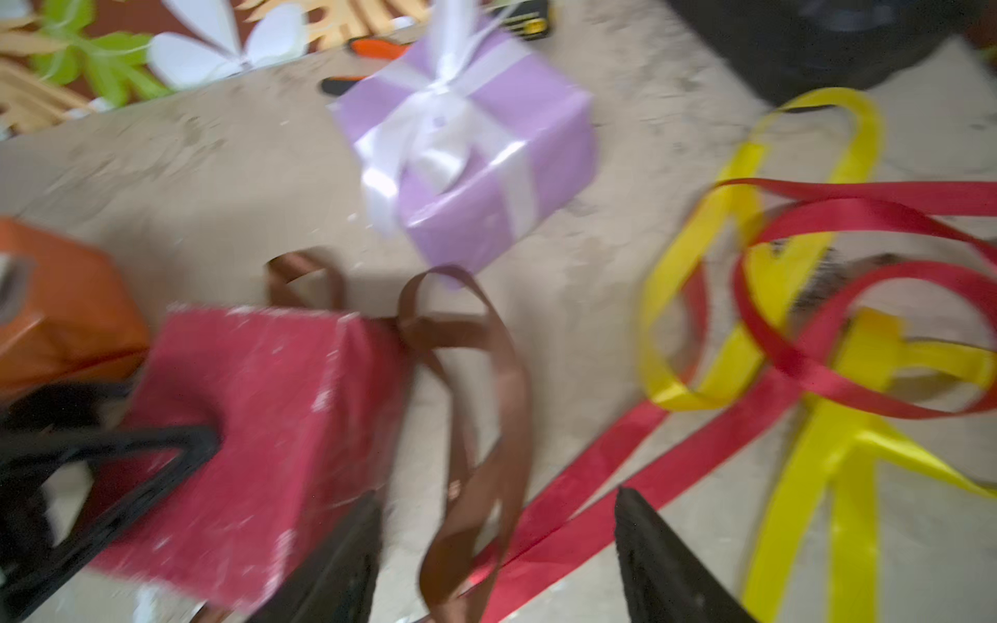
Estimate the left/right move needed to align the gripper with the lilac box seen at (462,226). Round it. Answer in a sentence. The arm's lateral step to align the jaws with the lilac box is 2 cm left.
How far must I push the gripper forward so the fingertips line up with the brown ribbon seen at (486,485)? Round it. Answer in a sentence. Ignoring sideways offset, the brown ribbon seen at (486,485) is ahead of the fingertips along the tool axis by 8 cm.
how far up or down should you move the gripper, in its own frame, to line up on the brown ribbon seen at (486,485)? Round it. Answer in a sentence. For the arm to point straight at the brown ribbon seen at (486,485), its up/down shift in gripper coordinates is 10 cm down.
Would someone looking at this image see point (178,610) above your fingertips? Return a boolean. False.
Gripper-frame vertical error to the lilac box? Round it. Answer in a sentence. Seen from the wrist camera, the lilac box sits off the gripper axis vertically, at 4 cm up.
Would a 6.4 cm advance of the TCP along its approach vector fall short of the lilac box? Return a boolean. true
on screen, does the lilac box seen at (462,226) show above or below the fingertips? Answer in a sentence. The lilac box seen at (462,226) appears above the fingertips in the image.
